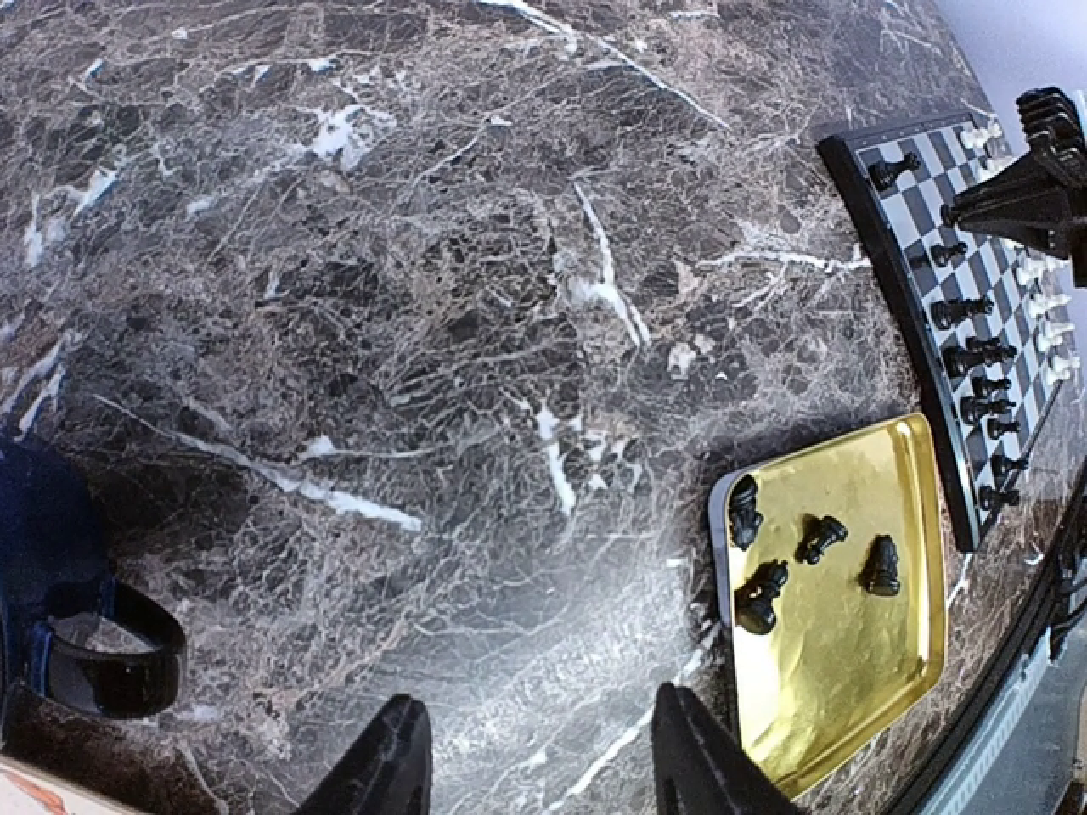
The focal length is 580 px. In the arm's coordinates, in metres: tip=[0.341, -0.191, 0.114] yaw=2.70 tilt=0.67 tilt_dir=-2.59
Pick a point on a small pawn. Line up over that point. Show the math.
Small pawn: at (941, 253)
Spot straight below the gripper: (419, 610)
Offset right in the picture ≈ 0.313 m
Offset up in the picture ≈ 0.175 m
Picture right, in the arm's axes = (cos(yaw), sin(yaw)) = (cos(2.70), sin(2.70)) = (-0.904, 0.427)
Picture up, in the arm's axes = (-sin(yaw), cos(yaw)) = (-0.427, -0.904)
Move = offset right * picture right + offset up * picture up = 0.313 * (-0.904, 0.427) + 0.175 * (-0.427, -0.904) = (-0.358, -0.025) m
Goal = tip + move = (0.341, -0.191) + (-0.358, -0.025) = (-0.017, -0.216) m
Length of the move = sqrt((-0.358)^2 + (-0.025)^2) = 0.359 m
Lined up before moving (within 0.02 m)? 0.359 >= 0.02, so no
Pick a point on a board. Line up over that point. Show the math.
Board: at (901, 228)
Spot straight below the gripper: (419, 610)
Offset right in the picture ≈ 0.273 m
Offset up in the picture ≈ 0.185 m
Picture right, in the arm's axes = (cos(yaw), sin(yaw)) = (cos(2.70), sin(2.70)) = (-0.904, 0.427)
Picture up, in the arm's axes = (-sin(yaw), cos(yaw)) = (-0.427, -0.904)
Move = offset right * picture right + offset up * picture up = 0.273 * (-0.904, 0.427) + 0.185 * (-0.427, -0.904) = (-0.326, -0.051) m
Goal = tip + move = (0.341, -0.191) + (-0.326, -0.051) = (0.015, -0.242) m
Length of the move = sqrt((-0.326)^2 + (-0.051)^2) = 0.330 m
Lined up before moving (within 0.02 m)? 0.330 >= 0.02, so no
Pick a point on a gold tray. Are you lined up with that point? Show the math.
Gold tray: at (851, 657)
Spot straight below the gripper: (419, 610)
Offset right in the picture ≈ 0.225 m
Offset up in the picture ≈ -0.059 m
Picture right, in the arm's axes = (cos(yaw), sin(yaw)) = (cos(2.70), sin(2.70)) = (-0.904, 0.427)
Picture up, in the arm's axes = (-sin(yaw), cos(yaw)) = (-0.427, -0.904)
Move = offset right * picture right + offset up * picture up = 0.225 * (-0.904, 0.427) + (-0.059) * (-0.427, -0.904) = (-0.178, 0.149) m
Goal = tip + move = (0.341, -0.191) + (-0.178, 0.149) = (0.163, -0.042) m
Length of the move = sqrt((-0.178)^2 + 0.149^2) = 0.232 m
Lined up (within 0.02 m)? 0.232 >= 0.02, so no
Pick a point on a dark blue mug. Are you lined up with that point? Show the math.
Dark blue mug: at (58, 578)
Spot straight below the gripper: (419, 610)
Offset right in the picture ≈ -0.101 m
Offset up in the picture ≈ 0.017 m
Picture right, in the arm's axes = (cos(yaw), sin(yaw)) = (cos(2.70), sin(2.70)) = (-0.904, 0.427)
Picture up, in the arm's axes = (-sin(yaw), cos(yaw)) = (-0.427, -0.904)
Move = offset right * picture right + offset up * picture up = -0.101 * (-0.904, 0.427) + 0.017 * (-0.427, -0.904) = (0.084, -0.058) m
Goal = tip + move = (0.341, -0.191) + (0.084, -0.058) = (0.425, -0.249) m
Length of the move = sqrt(0.084^2 + (-0.058)^2) = 0.102 m
Lined up (within 0.02 m)? 0.102 >= 0.02, so no
